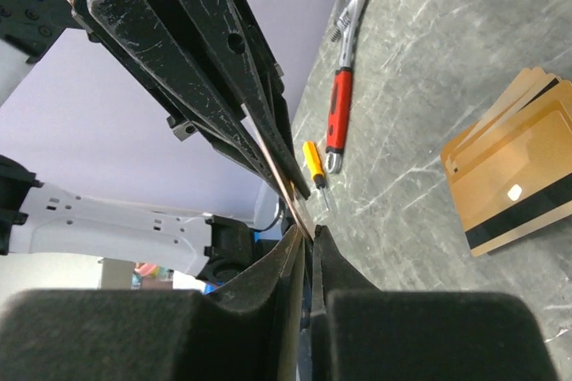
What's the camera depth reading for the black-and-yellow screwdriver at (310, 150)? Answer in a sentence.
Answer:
The black-and-yellow screwdriver at (310, 150) lies at roughly 51.7 centimetres from the camera.
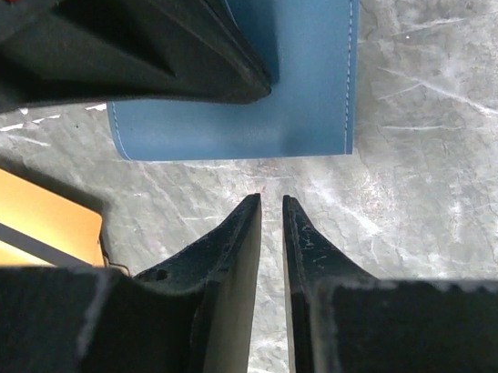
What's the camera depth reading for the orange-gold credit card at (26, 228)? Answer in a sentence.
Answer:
The orange-gold credit card at (26, 228) lies at roughly 21.8 centimetres from the camera.
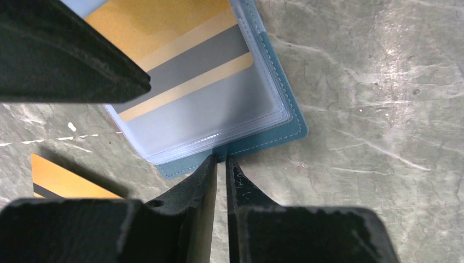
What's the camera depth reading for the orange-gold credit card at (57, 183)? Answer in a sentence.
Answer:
The orange-gold credit card at (57, 183) lies at roughly 19.4 centimetres from the camera.
